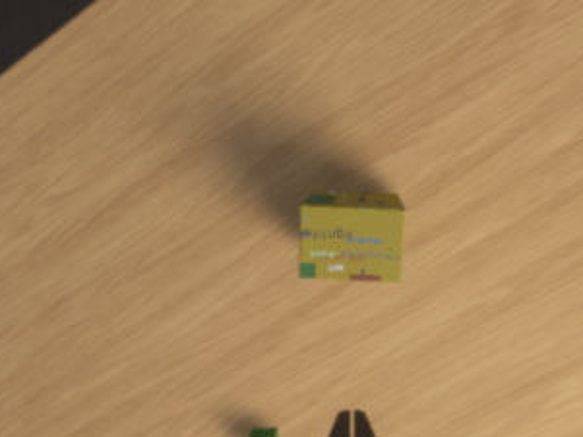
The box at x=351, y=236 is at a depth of 12.5 in.
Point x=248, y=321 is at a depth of 16.3 in.
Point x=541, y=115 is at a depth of 14.0 in.
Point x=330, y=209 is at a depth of 12.5 in.
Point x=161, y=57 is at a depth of 15.2 in.
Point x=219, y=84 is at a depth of 15.1 in.
